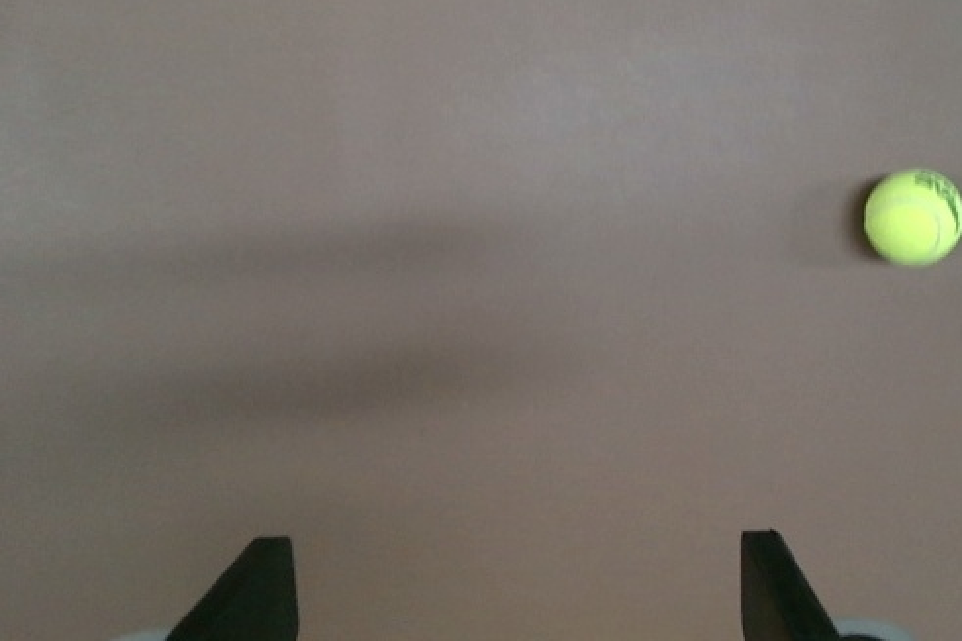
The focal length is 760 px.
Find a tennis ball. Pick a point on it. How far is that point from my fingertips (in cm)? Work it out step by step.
Where the fingertips would meet: at (518, 543), depth ≈ 16.4 cm
Tennis ball: at (913, 210), depth ≈ 52.6 cm
Ahead = object depth − fingertip depth = 52.6 − 16.4 = 36.2 cm
Right of the fingertips ≈ 25.1 cm
Down from the fingertips ≈ -9.9 cm
Total distance = √(ahead² + right² + down²) = √(36.2² + 25.1² + (-9.9)²) = 45.1 cm
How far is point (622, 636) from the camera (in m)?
0.611
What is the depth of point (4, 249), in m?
0.536
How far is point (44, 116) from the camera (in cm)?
52.6
